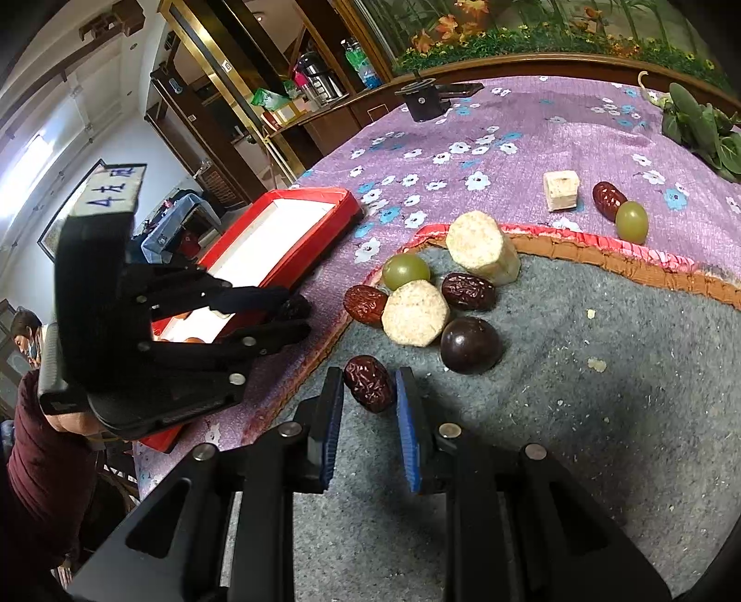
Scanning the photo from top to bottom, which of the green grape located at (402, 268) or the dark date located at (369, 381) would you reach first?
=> The green grape
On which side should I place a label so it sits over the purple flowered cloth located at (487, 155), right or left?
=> Right
